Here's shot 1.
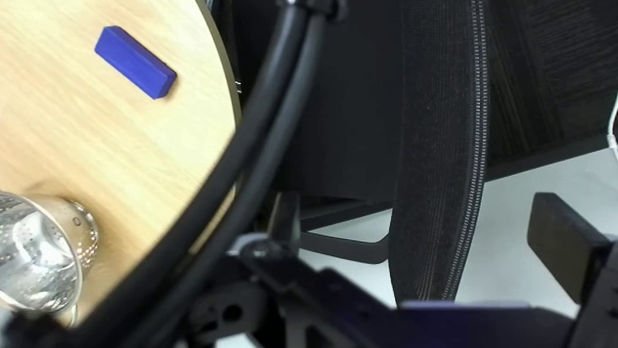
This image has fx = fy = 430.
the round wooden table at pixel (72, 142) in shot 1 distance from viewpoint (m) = 0.80
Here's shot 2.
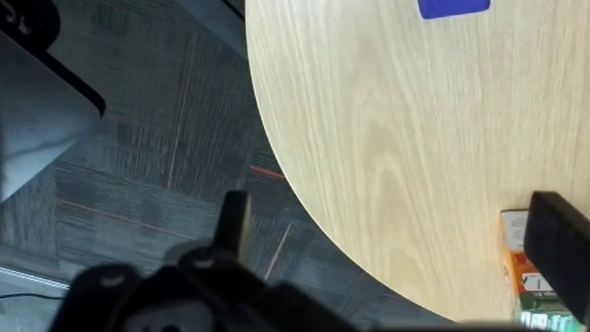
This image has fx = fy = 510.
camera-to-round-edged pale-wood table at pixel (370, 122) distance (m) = 0.48
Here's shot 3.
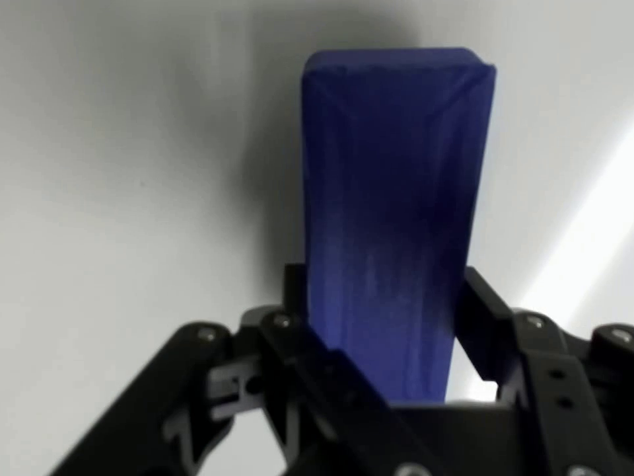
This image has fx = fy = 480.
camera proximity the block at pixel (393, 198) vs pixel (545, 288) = block at pixel (393, 198)
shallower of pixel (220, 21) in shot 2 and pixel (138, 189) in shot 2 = pixel (220, 21) in shot 2
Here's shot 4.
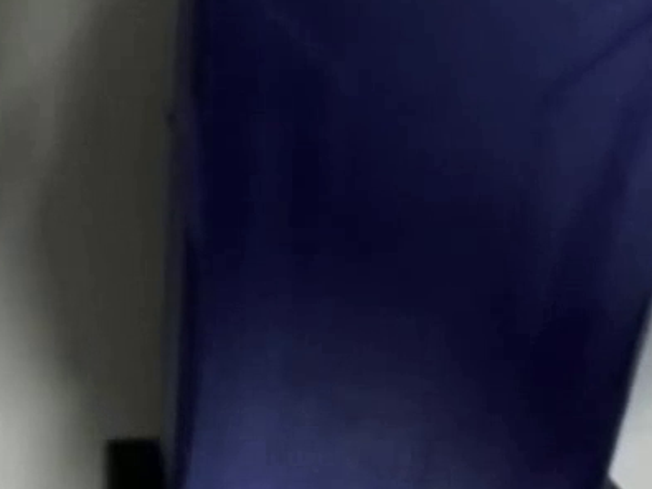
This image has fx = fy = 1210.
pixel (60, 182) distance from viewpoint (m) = 0.15
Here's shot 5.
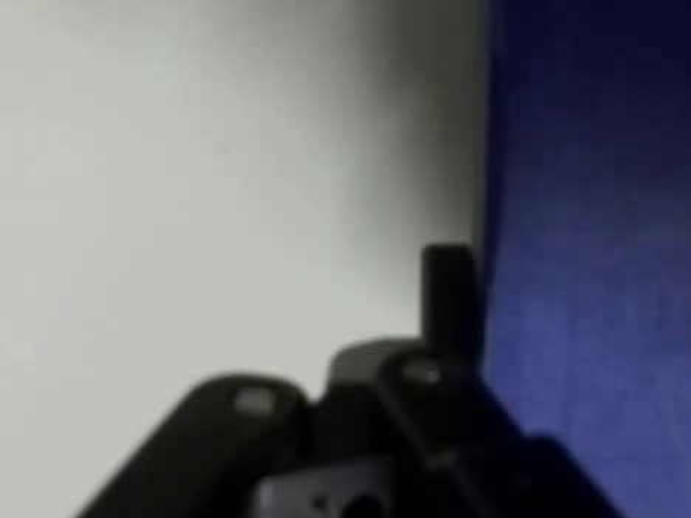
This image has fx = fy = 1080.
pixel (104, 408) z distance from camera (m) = 0.21
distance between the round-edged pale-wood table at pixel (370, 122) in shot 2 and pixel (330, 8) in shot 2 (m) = 0.12
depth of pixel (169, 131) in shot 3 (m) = 0.18
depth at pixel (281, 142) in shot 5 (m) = 0.18
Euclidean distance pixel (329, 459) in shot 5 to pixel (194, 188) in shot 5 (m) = 0.08
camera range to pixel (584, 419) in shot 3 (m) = 0.09
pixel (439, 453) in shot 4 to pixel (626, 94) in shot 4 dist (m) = 0.04
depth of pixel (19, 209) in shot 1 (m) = 0.81
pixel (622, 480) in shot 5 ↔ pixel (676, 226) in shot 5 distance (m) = 0.04
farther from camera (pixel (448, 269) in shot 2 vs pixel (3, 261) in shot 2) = pixel (3, 261) in shot 2
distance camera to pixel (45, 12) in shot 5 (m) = 0.17
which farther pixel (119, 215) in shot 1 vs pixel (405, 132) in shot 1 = pixel (119, 215) in shot 1
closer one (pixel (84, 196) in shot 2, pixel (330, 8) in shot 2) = pixel (330, 8) in shot 2
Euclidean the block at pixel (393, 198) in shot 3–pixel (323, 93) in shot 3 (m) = 0.04
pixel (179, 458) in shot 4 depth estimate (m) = 0.14
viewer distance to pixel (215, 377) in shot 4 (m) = 0.13
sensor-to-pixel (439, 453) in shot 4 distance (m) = 0.14
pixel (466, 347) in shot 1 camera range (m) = 0.08
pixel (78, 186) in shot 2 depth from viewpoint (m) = 1.71
